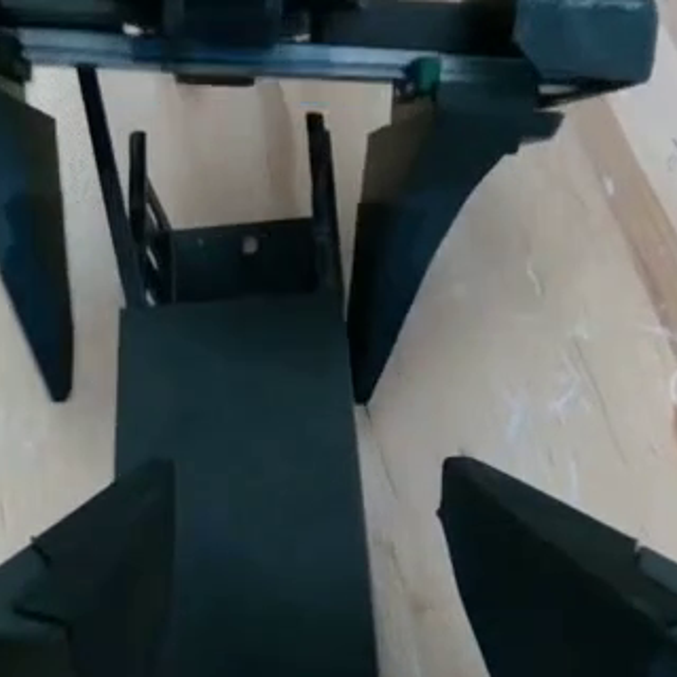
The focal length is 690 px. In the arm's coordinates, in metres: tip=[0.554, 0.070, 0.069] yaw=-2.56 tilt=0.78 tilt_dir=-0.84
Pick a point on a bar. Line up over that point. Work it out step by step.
Bar: pixel (244, 527)
Where the gripper would land: (332, 527)
Offset right in the picture ≈ -0.017 m
Offset up in the picture ≈ 0.000 m
Picture right, in the arm's axes = (cos(yaw), sin(yaw)) = (cos(-2.56), sin(-2.56)) = (-0.836, -0.549)
Picture up, in the arm's axes = (-sin(yaw), cos(yaw)) = (0.549, -0.836)
Move = offset right × picture right + offset up × picture up = -0.017 × (-0.836, -0.549) + 0.000 × (0.549, -0.836) = (0.014, 0.009) m
Goal = tip + move = (0.554, 0.070) + (0.014, 0.009) = (0.568, 0.079) m
Distance to move = √(0.014² + 0.009²) = 0.017 m
Already lined up (within 0.02 m)? 0.017 < 0.02, so yes
